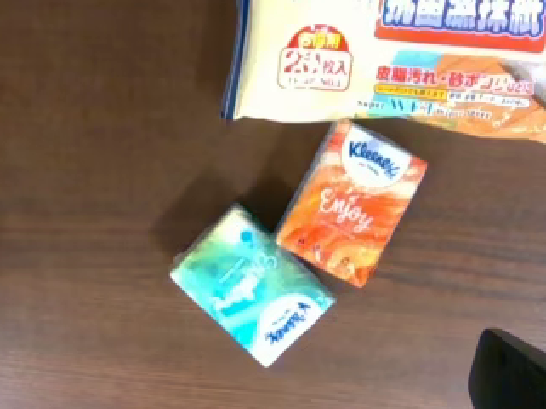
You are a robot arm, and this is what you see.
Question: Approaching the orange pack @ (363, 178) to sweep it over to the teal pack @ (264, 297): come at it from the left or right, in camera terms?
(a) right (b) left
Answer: (a) right

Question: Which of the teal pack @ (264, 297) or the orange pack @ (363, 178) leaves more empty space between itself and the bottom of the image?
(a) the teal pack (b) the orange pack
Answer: (b) the orange pack

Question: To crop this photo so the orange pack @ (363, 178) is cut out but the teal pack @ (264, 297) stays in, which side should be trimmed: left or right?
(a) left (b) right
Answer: (b) right

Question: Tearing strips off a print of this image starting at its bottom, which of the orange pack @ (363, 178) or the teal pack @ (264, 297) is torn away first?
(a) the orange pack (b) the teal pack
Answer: (b) the teal pack

